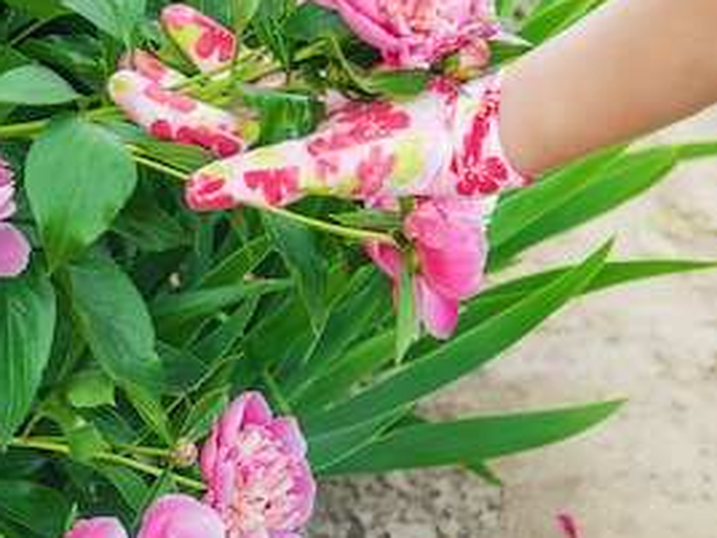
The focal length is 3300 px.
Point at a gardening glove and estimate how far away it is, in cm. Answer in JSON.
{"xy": [335, 145], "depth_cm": 148.0}
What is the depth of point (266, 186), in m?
1.47
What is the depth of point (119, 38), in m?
1.47
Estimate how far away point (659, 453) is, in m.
2.12
